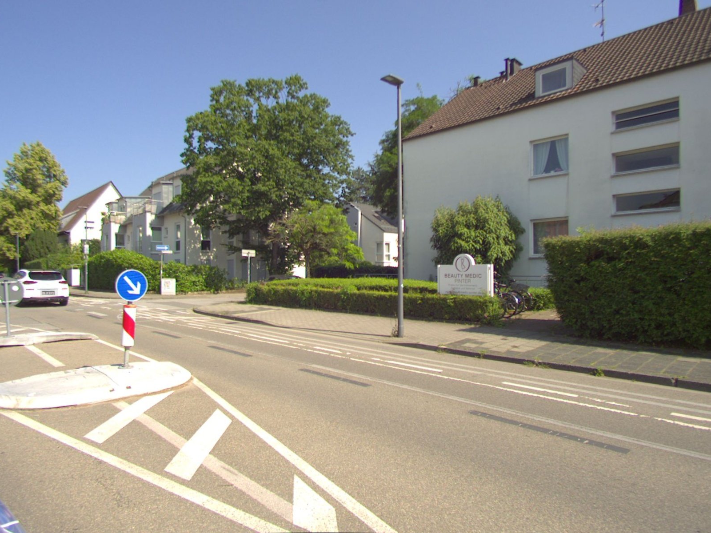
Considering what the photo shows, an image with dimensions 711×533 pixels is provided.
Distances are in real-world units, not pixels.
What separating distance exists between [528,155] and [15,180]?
227 ft

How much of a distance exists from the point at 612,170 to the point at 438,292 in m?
7.61

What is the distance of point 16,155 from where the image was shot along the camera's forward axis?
58857mm

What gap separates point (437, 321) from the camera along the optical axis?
12104 mm

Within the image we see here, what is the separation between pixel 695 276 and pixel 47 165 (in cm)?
7518

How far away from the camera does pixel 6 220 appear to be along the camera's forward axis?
55.5m

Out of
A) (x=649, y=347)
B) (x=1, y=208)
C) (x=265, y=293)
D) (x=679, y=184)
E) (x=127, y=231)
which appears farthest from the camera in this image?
(x=1, y=208)

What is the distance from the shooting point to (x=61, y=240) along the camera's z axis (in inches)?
2644

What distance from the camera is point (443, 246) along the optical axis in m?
17.2

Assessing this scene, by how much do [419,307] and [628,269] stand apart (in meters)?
5.61

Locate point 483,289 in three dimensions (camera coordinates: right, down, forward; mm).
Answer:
(3449, 621, 12319)

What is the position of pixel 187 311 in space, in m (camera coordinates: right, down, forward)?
(-6.05, 1.58, 15.58)

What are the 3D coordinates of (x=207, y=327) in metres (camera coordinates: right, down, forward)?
(-3.72, 1.50, 10.91)

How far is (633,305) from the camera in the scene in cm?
926

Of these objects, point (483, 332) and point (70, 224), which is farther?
point (70, 224)

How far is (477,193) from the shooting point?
736 inches

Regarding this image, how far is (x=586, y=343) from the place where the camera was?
8767 millimetres

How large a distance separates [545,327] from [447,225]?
7.24 m

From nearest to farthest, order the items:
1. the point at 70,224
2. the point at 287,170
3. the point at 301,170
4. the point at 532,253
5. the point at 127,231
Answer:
the point at 532,253
the point at 287,170
the point at 301,170
the point at 127,231
the point at 70,224

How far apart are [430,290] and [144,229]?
30.8 metres

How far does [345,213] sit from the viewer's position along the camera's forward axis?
68.1ft

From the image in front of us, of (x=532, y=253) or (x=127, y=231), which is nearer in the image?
(x=532, y=253)

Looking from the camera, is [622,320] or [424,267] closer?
[622,320]
